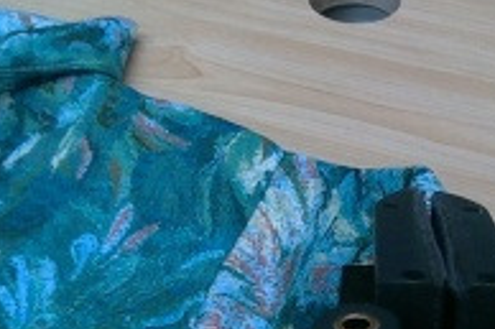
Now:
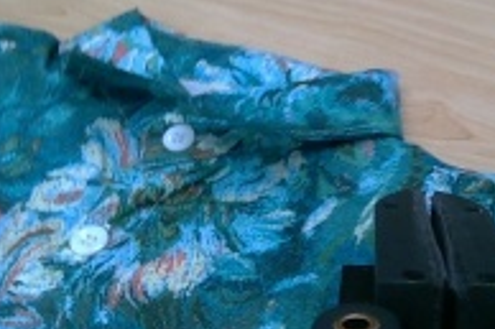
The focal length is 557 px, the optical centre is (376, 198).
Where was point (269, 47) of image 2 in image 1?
[22, 6]
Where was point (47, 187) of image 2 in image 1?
out of view
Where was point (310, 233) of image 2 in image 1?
[9, 166]
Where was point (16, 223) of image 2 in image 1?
out of view
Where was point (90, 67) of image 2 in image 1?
out of view
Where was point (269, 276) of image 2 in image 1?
out of view
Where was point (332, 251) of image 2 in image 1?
[28, 180]
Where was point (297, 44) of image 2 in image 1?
[54, 3]
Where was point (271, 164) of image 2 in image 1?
out of view
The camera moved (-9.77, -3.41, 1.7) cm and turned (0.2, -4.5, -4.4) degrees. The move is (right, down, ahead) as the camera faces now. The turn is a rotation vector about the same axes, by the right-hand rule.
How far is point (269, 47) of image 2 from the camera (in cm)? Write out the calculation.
Match in image 1: (22, 6)
Lens distortion: small
Without the rotation = (22, 6) rotated by (-0.2, 4.5, 4.4) degrees = (96, -7)
Disparity in x = 96 - 269 = -173 px
Pixels from centre = 96 - 376 = -280 px
Depth = (focal length * move right - pixels from centre * move ahead) / disparity = (557 * (-9.77) - (-280) * 1.7) / (-173) = (-5441.89 - (-476)) / (-173) = -4965.89 / (-173) = 28.7 cm
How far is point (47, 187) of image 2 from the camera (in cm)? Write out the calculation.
Match in image 1: out of view, so can't triangulate
Depth: about 21.3 cm
